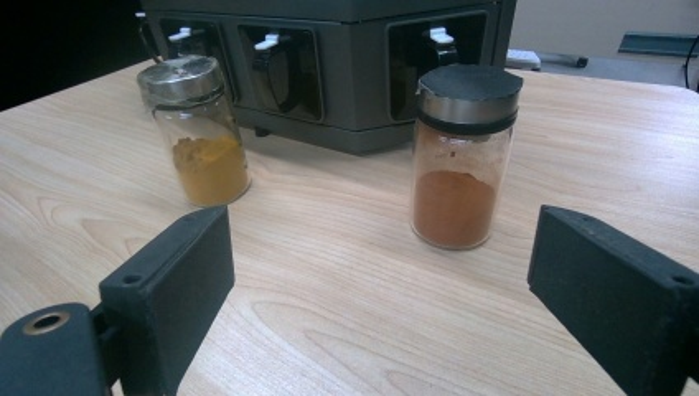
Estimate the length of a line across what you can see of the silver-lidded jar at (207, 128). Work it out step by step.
True span: about 5.6 cm
Endpoints: (166, 141), (234, 121)
Span in the image = sqrt((234 - 166)^2 + (141 - 121)^2) = 71 px
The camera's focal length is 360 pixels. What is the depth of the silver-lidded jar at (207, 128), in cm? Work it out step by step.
Depth = focal length * true span / span in the image = 360 * 5.6 / 71 = 28.4 cm
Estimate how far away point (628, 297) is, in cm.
7.0
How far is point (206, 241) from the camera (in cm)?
8.0
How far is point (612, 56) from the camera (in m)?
1.38
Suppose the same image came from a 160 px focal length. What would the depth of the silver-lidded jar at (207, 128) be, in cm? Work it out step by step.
Depth = focal length * true span / span in the image = 160 * 5.6 / 71 = 12.6 cm
